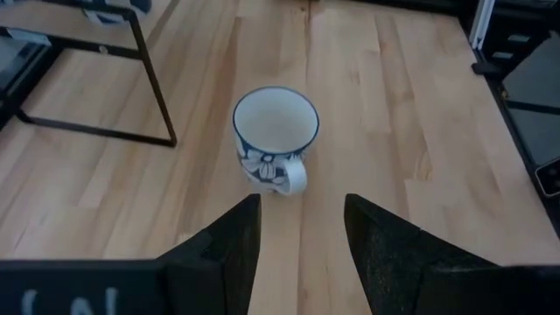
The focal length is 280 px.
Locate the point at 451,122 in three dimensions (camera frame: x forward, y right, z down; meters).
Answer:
(0.451, 0.272, -0.061)

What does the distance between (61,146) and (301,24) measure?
445mm

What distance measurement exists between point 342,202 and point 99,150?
12.39 inches

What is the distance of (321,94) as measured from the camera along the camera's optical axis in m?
0.452

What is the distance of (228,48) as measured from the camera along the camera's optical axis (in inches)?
19.16

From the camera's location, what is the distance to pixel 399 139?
420mm

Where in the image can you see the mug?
(276, 135)

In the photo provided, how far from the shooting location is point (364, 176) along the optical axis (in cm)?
37.9

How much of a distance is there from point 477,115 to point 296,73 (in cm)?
31.0

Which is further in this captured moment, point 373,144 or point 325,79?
point 325,79

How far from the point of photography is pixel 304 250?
31.9cm

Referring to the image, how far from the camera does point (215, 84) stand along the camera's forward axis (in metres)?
0.439

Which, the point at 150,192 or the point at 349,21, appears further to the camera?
the point at 349,21

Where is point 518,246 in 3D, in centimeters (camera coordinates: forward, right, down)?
(35.0, 29.6, 10.7)

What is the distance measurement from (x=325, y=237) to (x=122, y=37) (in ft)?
0.952

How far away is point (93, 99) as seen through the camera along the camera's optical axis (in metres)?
0.398

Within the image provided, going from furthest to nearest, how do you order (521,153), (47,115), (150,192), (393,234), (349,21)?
(349,21)
(521,153)
(47,115)
(150,192)
(393,234)

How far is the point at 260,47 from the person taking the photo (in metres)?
0.497
